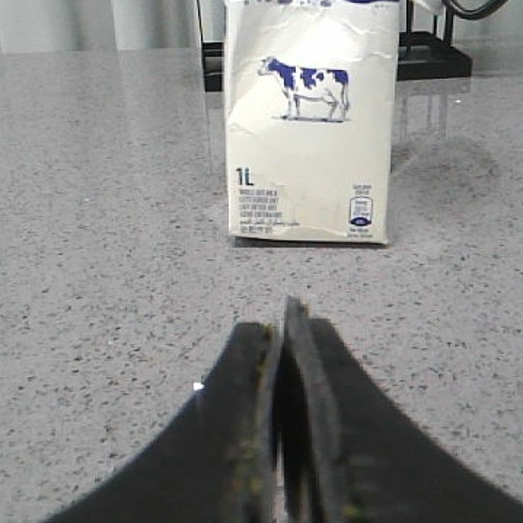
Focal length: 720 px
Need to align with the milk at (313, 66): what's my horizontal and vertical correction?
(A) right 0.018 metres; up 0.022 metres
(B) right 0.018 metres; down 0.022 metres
A
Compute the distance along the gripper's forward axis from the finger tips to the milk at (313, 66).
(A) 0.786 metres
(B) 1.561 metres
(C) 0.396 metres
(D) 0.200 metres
D
